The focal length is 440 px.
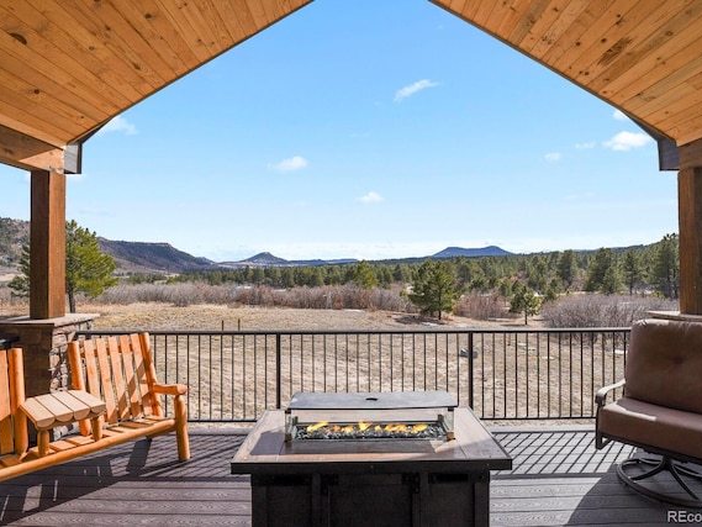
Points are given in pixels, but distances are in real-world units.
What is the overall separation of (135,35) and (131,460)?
2974 millimetres

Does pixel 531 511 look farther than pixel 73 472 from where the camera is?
No

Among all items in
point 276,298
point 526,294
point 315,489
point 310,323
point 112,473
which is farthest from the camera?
point 276,298

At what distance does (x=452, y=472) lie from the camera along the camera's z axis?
201 cm

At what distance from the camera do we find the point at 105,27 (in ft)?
8.89

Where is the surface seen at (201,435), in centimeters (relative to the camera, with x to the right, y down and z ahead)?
(-128, 147, 377)

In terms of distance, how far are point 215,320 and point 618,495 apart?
15.1 meters

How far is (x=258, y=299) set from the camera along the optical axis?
23.0 metres

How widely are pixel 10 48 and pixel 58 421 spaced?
7.25ft

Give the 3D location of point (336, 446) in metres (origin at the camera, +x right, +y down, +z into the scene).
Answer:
(-0.07, 0.91, 2.19)

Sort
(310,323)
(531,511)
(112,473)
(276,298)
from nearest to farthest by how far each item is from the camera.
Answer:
(531,511)
(112,473)
(310,323)
(276,298)

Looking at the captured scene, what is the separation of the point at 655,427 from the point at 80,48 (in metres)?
4.31

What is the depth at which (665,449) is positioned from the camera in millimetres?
2669

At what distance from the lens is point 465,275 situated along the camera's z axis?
2959 centimetres

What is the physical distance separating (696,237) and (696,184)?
0.45 metres

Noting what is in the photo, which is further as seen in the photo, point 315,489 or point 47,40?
point 47,40

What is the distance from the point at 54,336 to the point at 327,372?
6.82 meters

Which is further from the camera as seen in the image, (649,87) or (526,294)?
(526,294)

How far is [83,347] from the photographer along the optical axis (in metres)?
3.32

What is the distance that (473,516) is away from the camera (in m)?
2.06

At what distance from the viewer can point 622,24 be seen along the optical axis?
8.99ft

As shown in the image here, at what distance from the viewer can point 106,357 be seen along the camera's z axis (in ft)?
11.0

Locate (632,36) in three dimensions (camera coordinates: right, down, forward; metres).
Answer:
(1.81, -1.46, 2.82)
